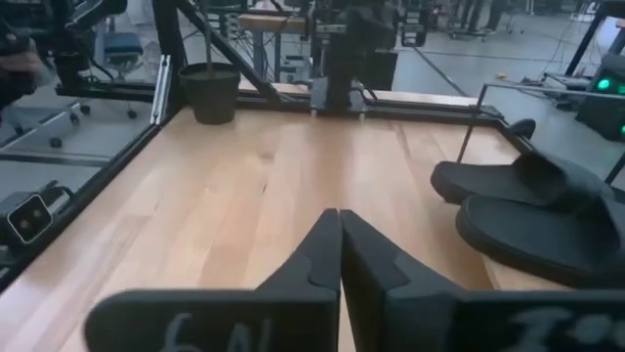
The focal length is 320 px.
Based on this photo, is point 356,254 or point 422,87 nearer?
point 356,254

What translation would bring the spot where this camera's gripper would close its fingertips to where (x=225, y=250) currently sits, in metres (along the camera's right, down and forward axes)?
(-0.114, 0.073, 0.270)

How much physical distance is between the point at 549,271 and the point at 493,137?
1.469 feet

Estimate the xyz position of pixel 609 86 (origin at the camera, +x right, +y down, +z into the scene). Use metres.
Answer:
(2.822, -0.824, 2.975)

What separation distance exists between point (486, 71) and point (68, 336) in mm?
4332

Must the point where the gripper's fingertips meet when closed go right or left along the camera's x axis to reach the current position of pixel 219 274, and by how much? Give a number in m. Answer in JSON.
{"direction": "left", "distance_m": 0.113}

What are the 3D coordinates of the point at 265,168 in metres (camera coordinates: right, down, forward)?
(-0.077, -0.009, 0.531)

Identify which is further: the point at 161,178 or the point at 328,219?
the point at 161,178

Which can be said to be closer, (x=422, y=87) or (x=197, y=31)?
(x=197, y=31)

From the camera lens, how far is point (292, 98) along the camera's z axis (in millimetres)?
728

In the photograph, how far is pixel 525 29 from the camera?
14.543ft

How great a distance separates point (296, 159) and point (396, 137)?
231mm

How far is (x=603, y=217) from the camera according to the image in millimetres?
329

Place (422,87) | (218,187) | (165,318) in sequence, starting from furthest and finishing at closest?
(422,87) > (218,187) > (165,318)

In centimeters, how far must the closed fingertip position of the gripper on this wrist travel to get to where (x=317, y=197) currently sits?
36.7

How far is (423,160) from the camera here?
582 millimetres

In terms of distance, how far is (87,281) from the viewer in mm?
334

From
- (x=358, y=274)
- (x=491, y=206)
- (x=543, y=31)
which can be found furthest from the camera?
(x=543, y=31)

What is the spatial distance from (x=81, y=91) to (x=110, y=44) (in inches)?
78.43

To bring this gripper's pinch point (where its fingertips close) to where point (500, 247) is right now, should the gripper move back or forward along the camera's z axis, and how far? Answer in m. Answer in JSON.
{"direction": "forward", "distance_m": 0.205}

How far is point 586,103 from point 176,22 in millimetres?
3899

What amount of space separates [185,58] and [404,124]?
0.498m

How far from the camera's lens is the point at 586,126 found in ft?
10.140

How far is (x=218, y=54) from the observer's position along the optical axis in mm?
657

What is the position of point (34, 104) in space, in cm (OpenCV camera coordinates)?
(-211.6, -53.2, 240.1)

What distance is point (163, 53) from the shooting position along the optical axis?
0.660 meters

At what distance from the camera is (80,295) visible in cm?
31.9
